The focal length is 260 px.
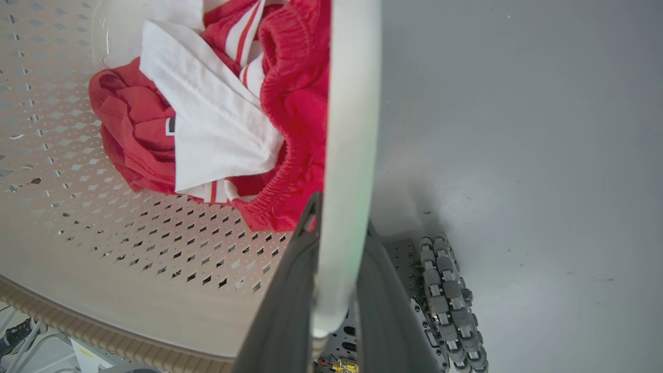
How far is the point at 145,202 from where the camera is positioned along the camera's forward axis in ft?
0.832

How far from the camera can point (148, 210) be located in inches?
9.79
